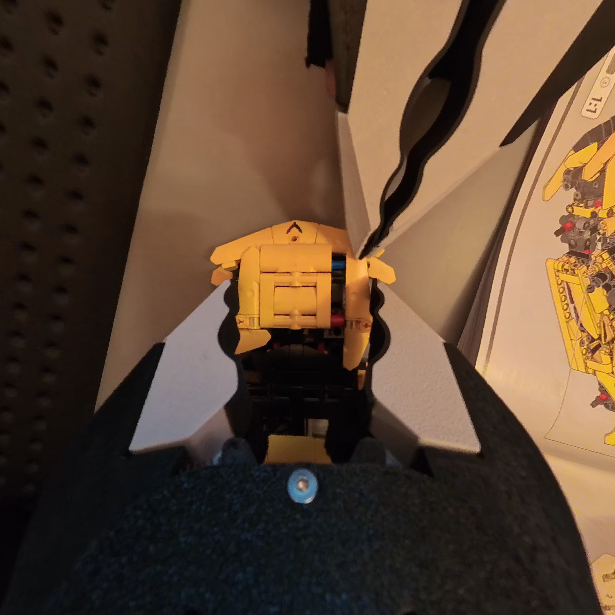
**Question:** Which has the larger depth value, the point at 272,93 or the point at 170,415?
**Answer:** The point at 272,93.

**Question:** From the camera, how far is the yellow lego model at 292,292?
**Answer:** 14.4 cm.

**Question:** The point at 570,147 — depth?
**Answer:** 14.7 cm.

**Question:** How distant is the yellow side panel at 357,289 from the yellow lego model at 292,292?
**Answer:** 3.6 cm.

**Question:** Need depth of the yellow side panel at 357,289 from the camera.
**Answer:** 14.0 cm.

